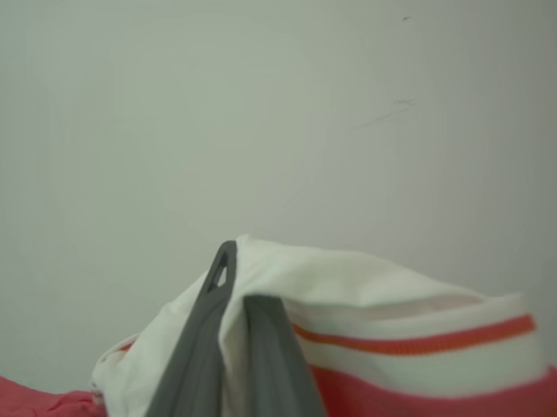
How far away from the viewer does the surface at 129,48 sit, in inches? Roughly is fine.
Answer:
16 in
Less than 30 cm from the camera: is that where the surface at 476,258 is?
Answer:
nope
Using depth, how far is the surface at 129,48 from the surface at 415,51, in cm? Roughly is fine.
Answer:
41 cm
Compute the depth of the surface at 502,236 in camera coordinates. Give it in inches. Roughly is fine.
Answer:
16 in
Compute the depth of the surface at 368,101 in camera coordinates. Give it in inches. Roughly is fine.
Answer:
16 in
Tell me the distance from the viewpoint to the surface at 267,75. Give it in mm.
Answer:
404 mm
